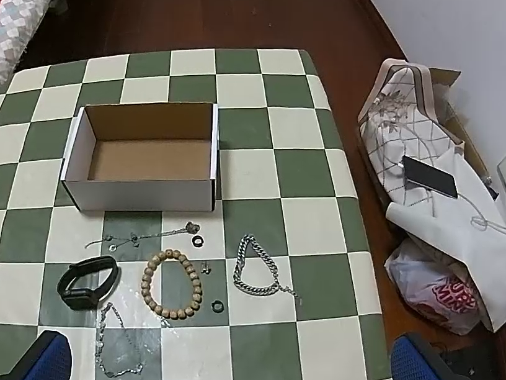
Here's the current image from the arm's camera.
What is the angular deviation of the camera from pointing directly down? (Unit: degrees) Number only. 32
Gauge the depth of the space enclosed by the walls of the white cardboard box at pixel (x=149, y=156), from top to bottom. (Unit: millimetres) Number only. 71
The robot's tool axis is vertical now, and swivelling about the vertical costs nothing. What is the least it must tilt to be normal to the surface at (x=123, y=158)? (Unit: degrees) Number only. 1
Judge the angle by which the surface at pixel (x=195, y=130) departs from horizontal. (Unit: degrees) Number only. 82
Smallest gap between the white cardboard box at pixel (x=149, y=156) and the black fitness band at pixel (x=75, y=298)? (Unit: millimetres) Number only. 63
